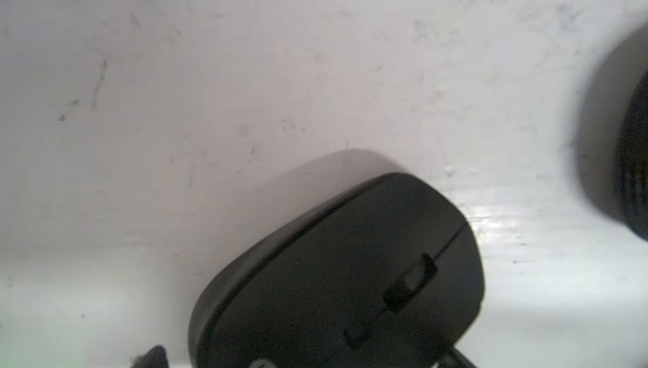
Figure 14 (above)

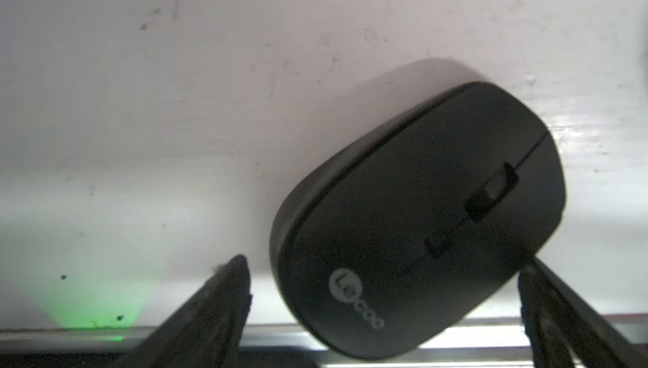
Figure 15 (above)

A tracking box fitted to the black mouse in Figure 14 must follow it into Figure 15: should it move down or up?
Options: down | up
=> up
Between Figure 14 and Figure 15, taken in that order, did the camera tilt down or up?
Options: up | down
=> down
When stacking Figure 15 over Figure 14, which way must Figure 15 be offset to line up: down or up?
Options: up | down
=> down
